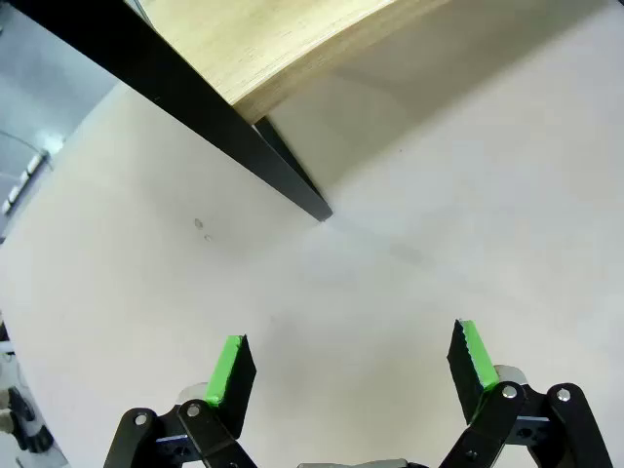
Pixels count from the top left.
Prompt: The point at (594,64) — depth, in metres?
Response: 0.211 m

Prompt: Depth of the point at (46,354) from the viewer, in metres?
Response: 0.287 m

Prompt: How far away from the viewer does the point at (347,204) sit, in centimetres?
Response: 24.2 cm

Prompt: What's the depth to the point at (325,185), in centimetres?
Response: 24.6 cm

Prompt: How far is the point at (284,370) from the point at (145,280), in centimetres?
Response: 13.4 cm

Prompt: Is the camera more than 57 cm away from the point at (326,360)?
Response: no

